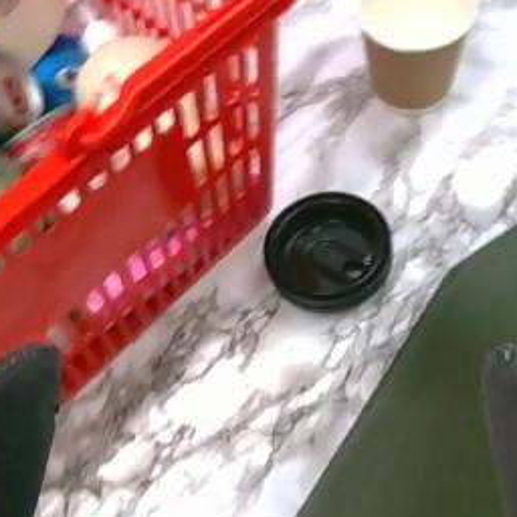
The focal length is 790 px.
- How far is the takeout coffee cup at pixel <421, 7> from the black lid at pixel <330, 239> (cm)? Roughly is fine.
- Roughly 19 cm.
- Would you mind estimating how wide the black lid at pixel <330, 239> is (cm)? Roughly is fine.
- That'd be about 9 cm.
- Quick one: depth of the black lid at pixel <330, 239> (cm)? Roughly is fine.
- Looks like 57 cm.
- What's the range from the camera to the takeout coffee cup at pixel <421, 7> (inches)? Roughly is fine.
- Close to 23 in.
